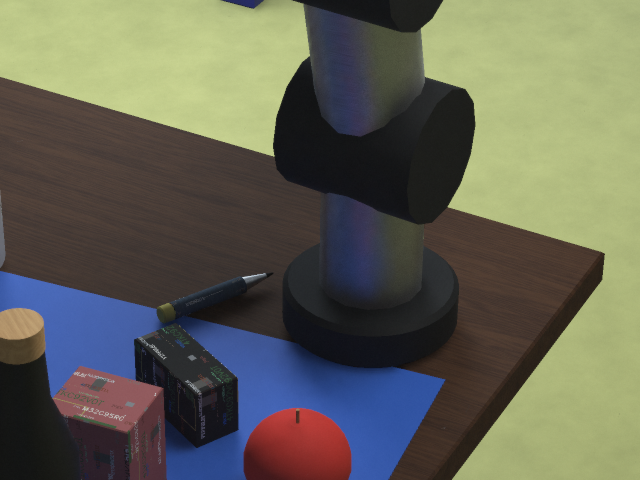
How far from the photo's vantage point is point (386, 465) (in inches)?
58.22

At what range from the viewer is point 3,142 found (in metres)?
1.825

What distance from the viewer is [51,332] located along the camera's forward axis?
5.253ft

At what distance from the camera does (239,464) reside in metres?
1.478

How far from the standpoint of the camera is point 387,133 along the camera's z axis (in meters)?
1.475

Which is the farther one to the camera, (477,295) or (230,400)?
(477,295)

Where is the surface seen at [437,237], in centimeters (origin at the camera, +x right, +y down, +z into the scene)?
(9.2, -0.2, 171.3)

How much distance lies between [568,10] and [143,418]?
7.440 feet

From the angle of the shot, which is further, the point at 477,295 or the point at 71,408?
the point at 477,295

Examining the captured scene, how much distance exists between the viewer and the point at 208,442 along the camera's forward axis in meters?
1.495

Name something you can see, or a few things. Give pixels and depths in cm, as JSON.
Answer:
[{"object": "marker", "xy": [208, 297], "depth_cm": 162.1}]

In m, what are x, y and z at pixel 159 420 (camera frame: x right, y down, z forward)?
(-0.104, 0.117, 1.416)

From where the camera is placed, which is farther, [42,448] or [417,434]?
[417,434]

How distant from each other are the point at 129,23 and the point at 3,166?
1722mm

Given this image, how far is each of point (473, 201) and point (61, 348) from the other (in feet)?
5.048

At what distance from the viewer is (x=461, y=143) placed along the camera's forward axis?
1532 mm

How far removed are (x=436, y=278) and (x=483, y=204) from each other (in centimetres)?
146.5

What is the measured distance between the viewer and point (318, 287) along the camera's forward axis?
1.591 metres
